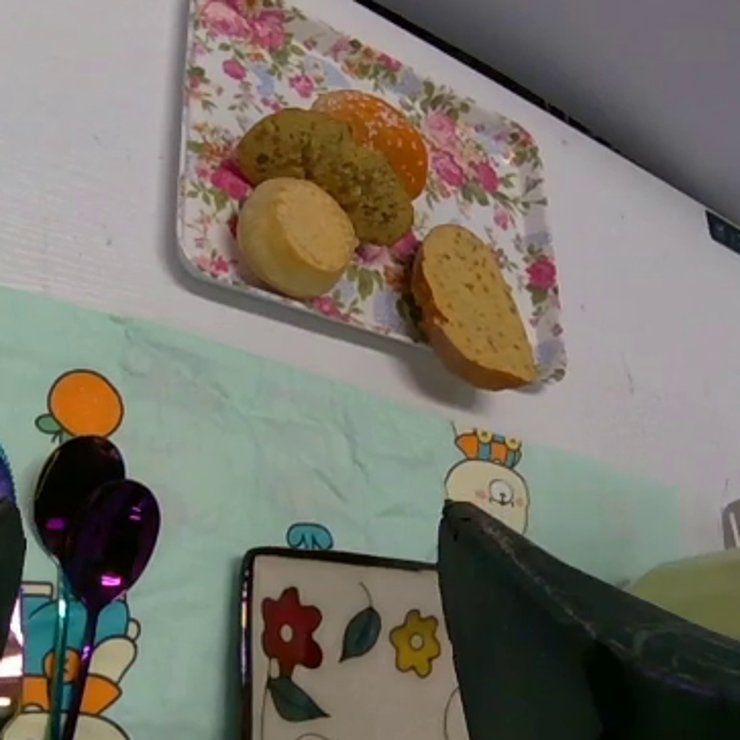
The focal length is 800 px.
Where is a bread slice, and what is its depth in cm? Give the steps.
Position in the image: (471, 323)
Endpoints: (440, 228), (494, 388)
Apparent size = √((494 - 440)² + (388 - 228)²) = 169 px
Physical size ≈ 10.8 cm
Distance = focal length · physical size / apparent size = 800 · 10.8 / 169 = 51.1 cm
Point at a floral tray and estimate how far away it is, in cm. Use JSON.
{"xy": [259, 58], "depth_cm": 49.3}
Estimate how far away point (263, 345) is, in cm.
43.3
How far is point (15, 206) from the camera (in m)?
0.379
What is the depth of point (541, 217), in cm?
58.7
